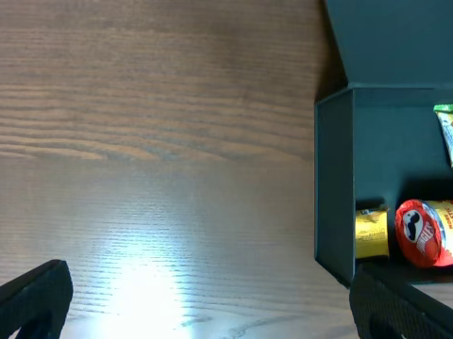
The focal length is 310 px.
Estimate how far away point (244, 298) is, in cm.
35.3
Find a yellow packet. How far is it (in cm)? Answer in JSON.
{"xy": [371, 217], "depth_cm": 32.8}
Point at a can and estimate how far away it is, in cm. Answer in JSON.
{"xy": [450, 231], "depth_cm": 28.6}
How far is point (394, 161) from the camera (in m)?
0.351
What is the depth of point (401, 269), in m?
0.307
